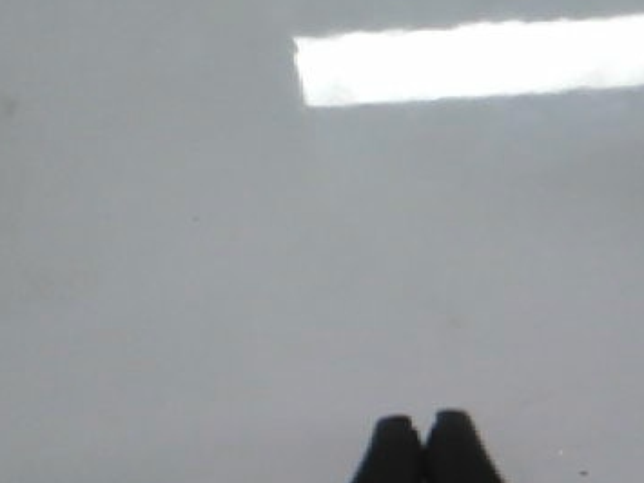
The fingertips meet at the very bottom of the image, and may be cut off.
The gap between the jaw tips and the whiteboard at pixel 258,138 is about 20.5 cm.
